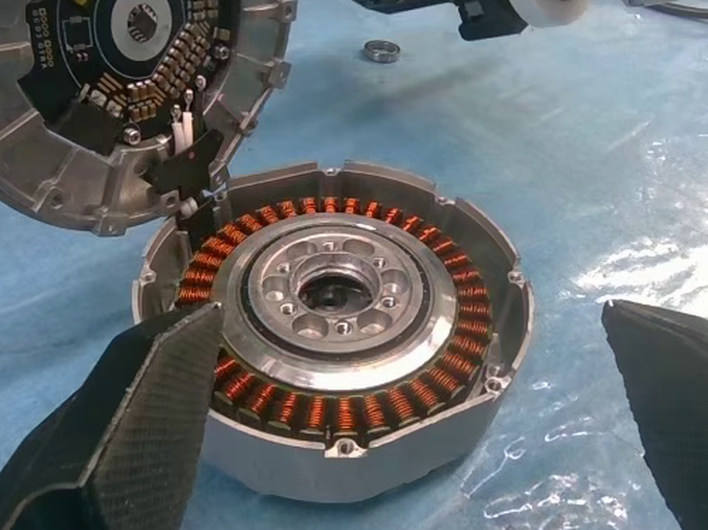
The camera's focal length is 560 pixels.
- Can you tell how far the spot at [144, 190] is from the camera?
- 13.3 cm
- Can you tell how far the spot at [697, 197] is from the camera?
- 22.6 cm
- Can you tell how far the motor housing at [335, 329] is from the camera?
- 12.7 cm
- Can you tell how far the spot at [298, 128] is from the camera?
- 24.0 cm
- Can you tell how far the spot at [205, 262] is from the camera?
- 14.2 cm
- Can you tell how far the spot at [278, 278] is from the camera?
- 13.7 cm
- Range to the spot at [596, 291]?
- 18.1 cm
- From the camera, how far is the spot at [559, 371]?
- 15.5 cm
